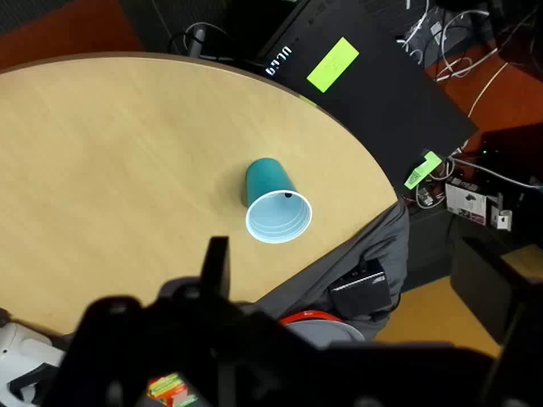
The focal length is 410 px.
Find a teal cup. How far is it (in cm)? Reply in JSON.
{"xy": [280, 210], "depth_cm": 65.0}
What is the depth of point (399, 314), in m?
2.056
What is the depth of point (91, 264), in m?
0.736
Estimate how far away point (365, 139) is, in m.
0.962
